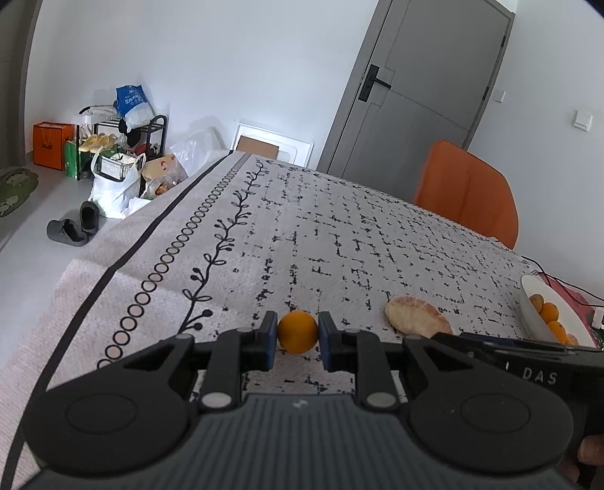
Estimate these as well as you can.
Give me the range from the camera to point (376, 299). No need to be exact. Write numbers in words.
twenty-three centimetres
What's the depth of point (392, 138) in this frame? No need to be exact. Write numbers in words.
one hundred fifty-three centimetres
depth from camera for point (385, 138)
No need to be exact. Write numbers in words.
one hundred fifty-three centimetres
